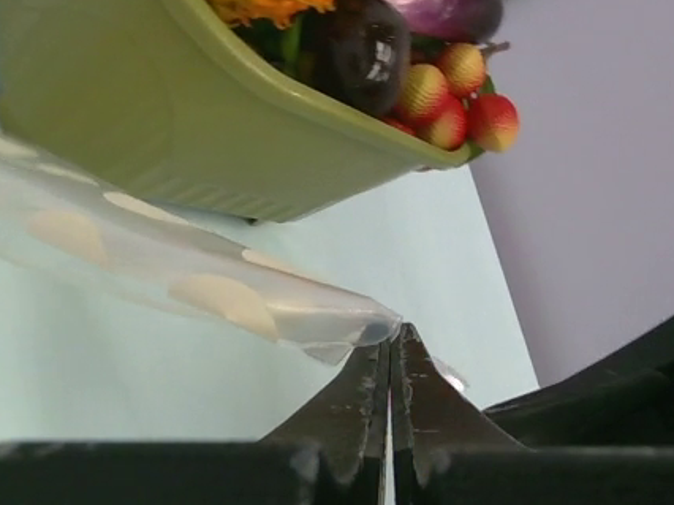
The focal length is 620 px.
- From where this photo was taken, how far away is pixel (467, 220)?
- 31.8 inches
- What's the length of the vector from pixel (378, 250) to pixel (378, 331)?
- 18.7 inches
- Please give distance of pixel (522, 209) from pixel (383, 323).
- 31.1 inches
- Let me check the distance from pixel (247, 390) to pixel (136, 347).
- 3.3 inches
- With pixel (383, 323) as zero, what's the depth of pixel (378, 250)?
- 18.5 inches
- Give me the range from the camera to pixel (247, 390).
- 16.4 inches
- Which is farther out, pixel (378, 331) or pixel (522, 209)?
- Pixel (522, 209)
